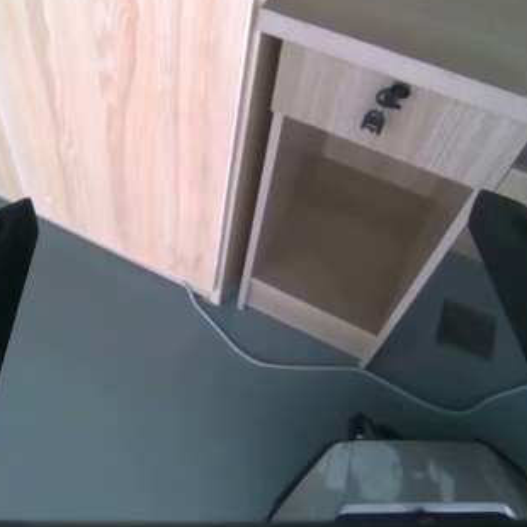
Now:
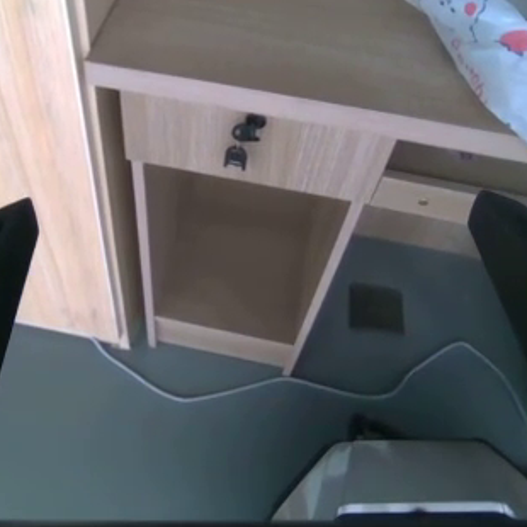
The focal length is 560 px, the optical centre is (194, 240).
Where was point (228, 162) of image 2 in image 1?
[365, 125]
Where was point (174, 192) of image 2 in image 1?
[297, 164]
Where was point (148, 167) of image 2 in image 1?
[288, 121]
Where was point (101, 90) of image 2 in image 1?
[266, 38]
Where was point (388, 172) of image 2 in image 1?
[519, 165]
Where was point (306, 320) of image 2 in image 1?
[396, 312]
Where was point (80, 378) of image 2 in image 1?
[169, 319]
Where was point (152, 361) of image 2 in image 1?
[237, 320]
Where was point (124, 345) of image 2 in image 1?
[215, 301]
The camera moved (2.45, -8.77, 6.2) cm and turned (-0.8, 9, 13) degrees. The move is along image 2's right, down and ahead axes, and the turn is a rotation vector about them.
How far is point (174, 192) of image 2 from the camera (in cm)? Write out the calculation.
In image 1: (297, 164)
Lens distortion: small
Corrected for the turn = (297, 164) rotated by (0.8, -9, -13) degrees = (188, 146)
Parallax in y = 146 - 192 = -46 px
Pixels from centre = 146 - 240 = -94 px
Depth = (focal length * move down - pixels from centre * move ahead) / parallax = (560 * (-8.77) - (-94) * 6.2) / (-46) = (-4911.2 - (-582.8)) / (-46) = -4328.4 / (-46) = 94.1 cm
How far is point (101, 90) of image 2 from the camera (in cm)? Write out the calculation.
In image 1: (266, 38)
Lens distortion: small
Corrected for the turn = (266, 38) rotated by (0.8, -9, -13) degrees = (130, 28)
Parallax in y = 28 - 90 = -62 px
Pixels from centre = 28 - 240 = -212 px
Depth = (focal length * move down - pixels from centre * move ahead) / parallax = (560 * (-8.77) - (-212) * 6.2) / (-62) = (-4911.2 - (-1314.4)) / (-62) = -3596.8 / (-62) = 58.0 cm
